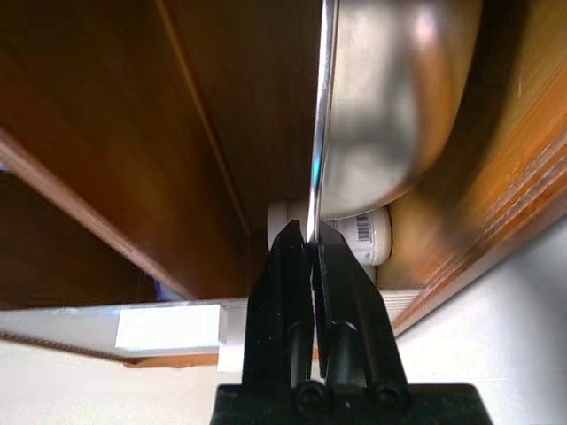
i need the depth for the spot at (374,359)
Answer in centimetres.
About 7 cm.
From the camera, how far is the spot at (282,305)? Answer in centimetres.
About 8 cm.
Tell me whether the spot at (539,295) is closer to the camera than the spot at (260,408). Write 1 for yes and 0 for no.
0
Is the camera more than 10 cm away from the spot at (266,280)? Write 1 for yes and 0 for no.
0
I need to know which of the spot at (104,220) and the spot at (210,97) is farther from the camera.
The spot at (210,97).
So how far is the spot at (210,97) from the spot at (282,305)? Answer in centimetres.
About 24 cm.
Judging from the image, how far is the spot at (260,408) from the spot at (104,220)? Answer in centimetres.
About 11 cm.
